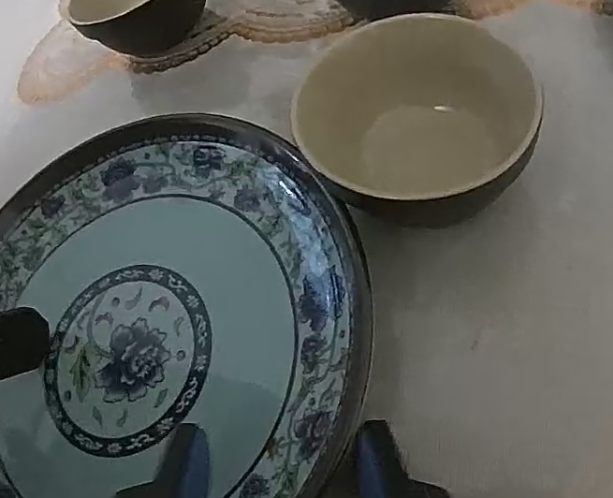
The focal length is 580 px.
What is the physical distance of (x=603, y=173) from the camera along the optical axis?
0.462ft

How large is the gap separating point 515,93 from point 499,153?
0.016m

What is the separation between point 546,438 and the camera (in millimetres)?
115

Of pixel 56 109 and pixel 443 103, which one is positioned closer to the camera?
pixel 443 103

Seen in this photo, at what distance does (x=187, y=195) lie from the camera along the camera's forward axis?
16.7 centimetres

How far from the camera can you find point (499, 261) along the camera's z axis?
0.138 m

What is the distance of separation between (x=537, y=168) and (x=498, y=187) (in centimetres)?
3.7

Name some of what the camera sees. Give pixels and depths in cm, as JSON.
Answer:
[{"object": "blue floral plate", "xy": [179, 338], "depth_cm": 14.8}]

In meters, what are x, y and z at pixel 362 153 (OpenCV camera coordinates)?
(0.015, -0.025, 0.151)

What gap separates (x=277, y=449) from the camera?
0.123 m

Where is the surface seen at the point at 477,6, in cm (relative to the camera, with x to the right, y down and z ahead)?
(6.0, -8.6, 18.3)

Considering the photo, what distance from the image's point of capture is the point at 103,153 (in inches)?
7.06

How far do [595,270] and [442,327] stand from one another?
4.2cm

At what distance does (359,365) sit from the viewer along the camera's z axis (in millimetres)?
121

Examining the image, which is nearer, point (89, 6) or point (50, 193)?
point (50, 193)

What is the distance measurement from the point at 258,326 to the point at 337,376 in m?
0.028

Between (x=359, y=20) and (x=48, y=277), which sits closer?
(x=48, y=277)

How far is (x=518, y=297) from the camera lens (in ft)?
0.434
